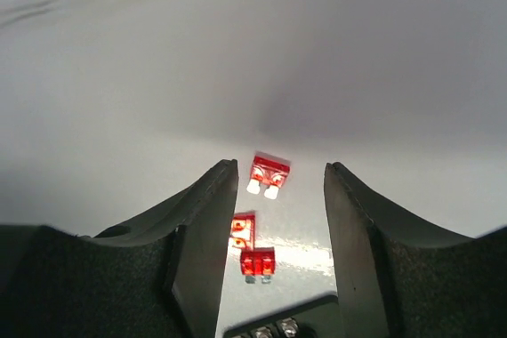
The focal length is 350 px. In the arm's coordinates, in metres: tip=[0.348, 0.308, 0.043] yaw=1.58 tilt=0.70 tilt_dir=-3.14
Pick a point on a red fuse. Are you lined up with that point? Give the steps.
Red fuse: pixel (258, 261)
Spot straight below the gripper: (275, 152)
Gap right in the image ≈ -0.010 m
Gap up in the image ≈ -0.061 m
Image right, in the arm's axes = (cos(yaw), sin(yaw)) = (cos(1.58), sin(1.58)) = (-0.009, 1.000)
Image up, in the arm's axes = (-sin(yaw), cos(yaw)) = (-1.000, -0.009)
Move = gap right × image right + gap up × image up = -0.010 × (-0.009, 1.000) + (-0.061) × (-1.000, -0.009) = (0.061, -0.009) m
Goal = tip + move = (0.348, 0.308) + (0.061, -0.009) = (0.409, 0.299) m
Length of the move = √(0.061² + (-0.009)²) = 0.062 m
Lined up (within 0.02 m)? 0.062 ≥ 0.02, so no
